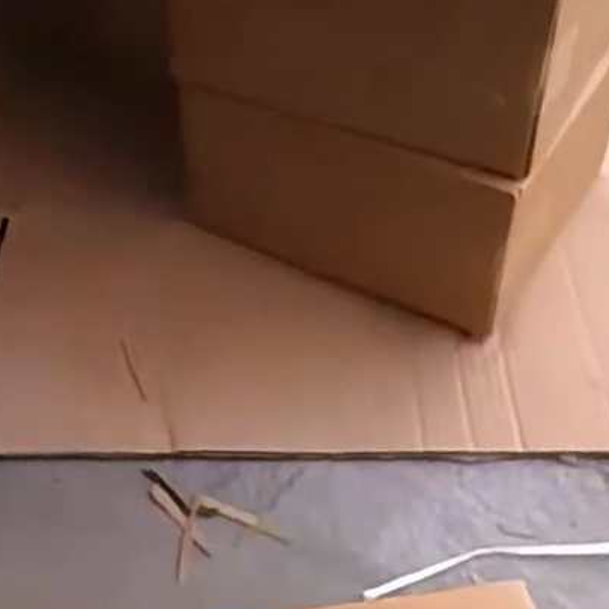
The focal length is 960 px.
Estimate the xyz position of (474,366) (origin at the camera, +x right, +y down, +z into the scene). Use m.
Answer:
(0.118, 0.042, 0.678)

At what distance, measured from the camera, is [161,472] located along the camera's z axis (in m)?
0.621

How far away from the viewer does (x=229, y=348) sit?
2.487ft

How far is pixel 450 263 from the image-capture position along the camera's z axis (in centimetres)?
66.1

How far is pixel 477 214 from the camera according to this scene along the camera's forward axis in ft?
2.033

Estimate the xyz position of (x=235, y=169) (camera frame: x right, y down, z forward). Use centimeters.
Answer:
(-5.2, -10.1, 71.6)

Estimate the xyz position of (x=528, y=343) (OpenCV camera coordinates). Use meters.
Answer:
(0.160, 0.028, 0.701)

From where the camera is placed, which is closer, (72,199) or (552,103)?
(552,103)

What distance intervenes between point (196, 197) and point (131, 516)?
0.269 meters

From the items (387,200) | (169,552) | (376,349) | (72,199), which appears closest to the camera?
(169,552)

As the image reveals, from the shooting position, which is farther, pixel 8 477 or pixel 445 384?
pixel 445 384

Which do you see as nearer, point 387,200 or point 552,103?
point 552,103

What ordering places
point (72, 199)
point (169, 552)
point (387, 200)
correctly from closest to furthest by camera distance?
point (169, 552), point (387, 200), point (72, 199)

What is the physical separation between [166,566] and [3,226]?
33.3cm

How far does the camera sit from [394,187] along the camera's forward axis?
0.643m

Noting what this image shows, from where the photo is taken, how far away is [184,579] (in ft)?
1.874

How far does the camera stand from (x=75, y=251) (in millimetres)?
792

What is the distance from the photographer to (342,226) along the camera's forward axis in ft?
2.261

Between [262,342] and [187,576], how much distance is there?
0.225 m

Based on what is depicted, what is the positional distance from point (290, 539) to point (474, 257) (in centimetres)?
21.8

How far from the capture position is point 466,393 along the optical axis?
26.51 inches

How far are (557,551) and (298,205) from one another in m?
0.289

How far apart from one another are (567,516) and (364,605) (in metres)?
0.149
